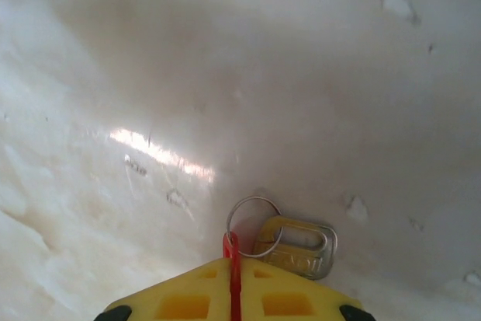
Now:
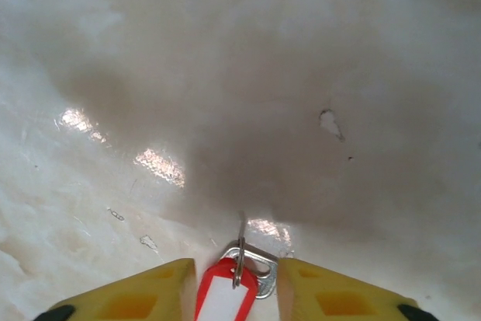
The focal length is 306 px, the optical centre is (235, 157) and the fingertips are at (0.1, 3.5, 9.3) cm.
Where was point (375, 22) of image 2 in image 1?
out of view
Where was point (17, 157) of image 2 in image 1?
[27, 111]
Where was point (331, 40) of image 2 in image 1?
out of view
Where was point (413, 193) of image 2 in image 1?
out of view
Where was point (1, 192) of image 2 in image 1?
[16, 155]
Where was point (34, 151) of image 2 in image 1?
[44, 102]
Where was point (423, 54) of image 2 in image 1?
out of view
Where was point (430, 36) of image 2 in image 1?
out of view
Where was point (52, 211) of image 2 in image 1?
[69, 172]
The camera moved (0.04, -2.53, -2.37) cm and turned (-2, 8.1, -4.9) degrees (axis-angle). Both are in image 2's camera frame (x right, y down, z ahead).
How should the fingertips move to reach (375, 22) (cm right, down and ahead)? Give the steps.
Match in image 1: out of view, so can't triangulate
Depth by eye ≈ 8.9 cm
Right of the camera = (x - centre x) · depth / focal length = (375 - 235) · 8.9 / 306 = 4.1 cm
Down from the camera = (y - centre y) · depth / focal length = (22 - 157) · 8.9 / 306 = -3.9 cm
Offset = (right, down, depth) - fingertips = (4.1, -3.9, 8.9) - (0.1, 3.5, 9.3) = (4.0, -7.4, -0.4) cm
Would the fingertips close on that exact spot? no
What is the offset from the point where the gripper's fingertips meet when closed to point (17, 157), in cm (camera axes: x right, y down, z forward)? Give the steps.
Match in image 1: (27, 111)
Lens distortion: small
With the camera's turn undone = (27, 111) rotated by (2, -8.1, 4.9) degrees = (-39, 72)
Shift in y = 72 - 157 = -85 px
Pixels from centre = 72 - 157 = -85 px
Depth = (focal length · move down - pixels from centre · move ahead) / shift = (306 · (-2.53) - (-85) · (-2.37)) / (-85) = (-774.18 - 201.45) / (-85) = -975.63 / (-85) = 11.5 cm
Right of the camera = (x - centre x) · depth / focal length = (17 - 235) · 11.5 / 306 = -8.2 cm
Down from the camera = (y - centre y) · depth / focal length = (157 - 157) · 11.5 / 306 = 0.0 cm
Offset = (right, down, depth) - fingertips = (-8.2, 0.0, 11.5) - (0.1, 3.5, 9.3) = (-8.3, -3.5, 2.2) cm
Would the fingertips close on that exact spot? no
